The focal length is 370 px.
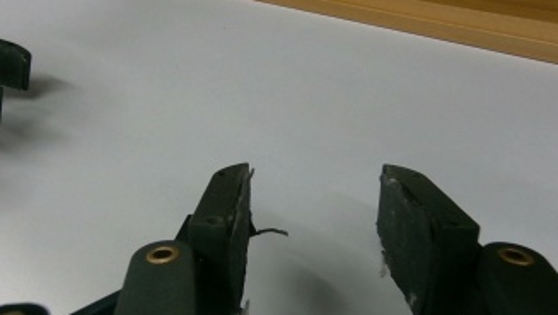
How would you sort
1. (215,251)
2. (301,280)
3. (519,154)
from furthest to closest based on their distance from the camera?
1. (519,154)
2. (301,280)
3. (215,251)

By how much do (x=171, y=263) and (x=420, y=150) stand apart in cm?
12.4

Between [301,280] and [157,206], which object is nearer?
[301,280]

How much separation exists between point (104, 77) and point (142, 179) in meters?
0.093

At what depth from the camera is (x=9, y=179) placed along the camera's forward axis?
0.589 ft

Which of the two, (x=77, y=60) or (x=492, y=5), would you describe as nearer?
(x=492, y=5)

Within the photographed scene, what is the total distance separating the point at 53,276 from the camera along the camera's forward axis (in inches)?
5.58

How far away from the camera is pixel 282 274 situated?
131 mm

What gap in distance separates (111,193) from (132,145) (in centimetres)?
2.9

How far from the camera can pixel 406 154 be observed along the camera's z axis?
0.159 metres

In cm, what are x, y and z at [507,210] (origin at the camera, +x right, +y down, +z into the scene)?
(8.5, 2.0, 13.5)

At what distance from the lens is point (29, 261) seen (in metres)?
0.148

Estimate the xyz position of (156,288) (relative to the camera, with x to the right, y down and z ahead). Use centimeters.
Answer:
(-2.0, 2.2, 6.0)

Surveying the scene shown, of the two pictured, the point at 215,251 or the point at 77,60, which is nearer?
the point at 215,251

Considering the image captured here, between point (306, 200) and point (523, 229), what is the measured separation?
7.9cm

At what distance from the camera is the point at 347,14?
231 millimetres

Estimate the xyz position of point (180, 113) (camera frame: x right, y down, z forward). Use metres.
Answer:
(-0.052, -0.023, 0.196)

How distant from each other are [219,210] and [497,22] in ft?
0.635

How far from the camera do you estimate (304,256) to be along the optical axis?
0.440 ft

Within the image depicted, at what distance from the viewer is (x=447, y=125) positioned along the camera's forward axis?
167mm

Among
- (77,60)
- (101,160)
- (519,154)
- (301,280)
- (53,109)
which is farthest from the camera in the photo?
(77,60)

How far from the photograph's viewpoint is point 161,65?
8.94 inches

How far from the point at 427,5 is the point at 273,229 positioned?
0.162 m
